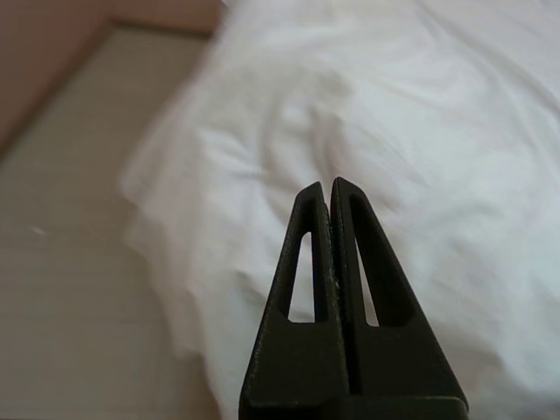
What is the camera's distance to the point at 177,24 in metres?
2.342

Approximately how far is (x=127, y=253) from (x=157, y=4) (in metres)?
1.725

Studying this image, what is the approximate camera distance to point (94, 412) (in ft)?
2.551

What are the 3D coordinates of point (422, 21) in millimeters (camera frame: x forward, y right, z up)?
(783, 268, 355)

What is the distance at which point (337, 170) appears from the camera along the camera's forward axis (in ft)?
1.176

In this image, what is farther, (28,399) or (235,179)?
(28,399)

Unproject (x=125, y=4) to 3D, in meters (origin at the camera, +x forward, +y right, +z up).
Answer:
(2.249, -0.820, 1.091)

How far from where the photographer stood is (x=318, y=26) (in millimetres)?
674

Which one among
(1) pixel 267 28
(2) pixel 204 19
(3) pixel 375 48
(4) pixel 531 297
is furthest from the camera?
(2) pixel 204 19

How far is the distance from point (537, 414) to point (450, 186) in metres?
0.175

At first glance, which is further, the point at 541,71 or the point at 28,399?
the point at 28,399

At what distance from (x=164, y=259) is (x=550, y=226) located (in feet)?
1.145

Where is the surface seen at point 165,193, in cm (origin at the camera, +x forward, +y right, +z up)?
(44.0, -11.9, 1.7)

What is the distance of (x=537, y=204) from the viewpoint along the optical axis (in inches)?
13.06

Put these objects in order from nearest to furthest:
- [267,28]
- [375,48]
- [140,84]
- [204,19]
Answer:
[375,48] → [267,28] → [140,84] → [204,19]

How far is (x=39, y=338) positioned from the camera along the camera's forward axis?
0.874 m

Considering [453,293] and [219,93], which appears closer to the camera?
[453,293]

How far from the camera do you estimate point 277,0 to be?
2.866 feet

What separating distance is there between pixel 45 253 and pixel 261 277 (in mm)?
866

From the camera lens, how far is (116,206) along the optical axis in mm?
1182

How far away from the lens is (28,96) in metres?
1.435

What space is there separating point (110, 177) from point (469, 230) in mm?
1161
